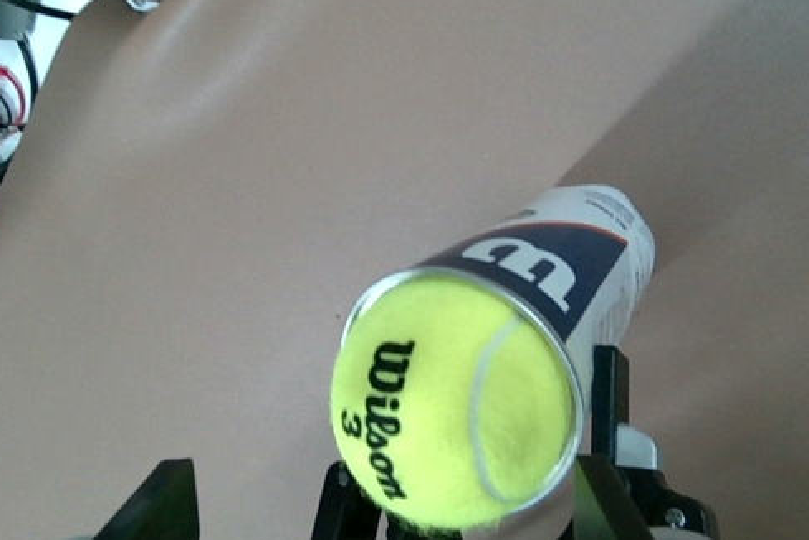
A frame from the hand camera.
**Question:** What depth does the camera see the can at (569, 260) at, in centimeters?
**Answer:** Roughly 21.4 centimeters.

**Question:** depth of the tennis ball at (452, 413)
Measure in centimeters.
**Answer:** The camera is 15.4 centimeters from the tennis ball at (452, 413).

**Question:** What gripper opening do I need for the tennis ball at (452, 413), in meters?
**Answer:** That'd be about 0.067 meters.

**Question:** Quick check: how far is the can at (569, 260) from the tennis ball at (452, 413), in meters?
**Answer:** It's about 0.080 meters.

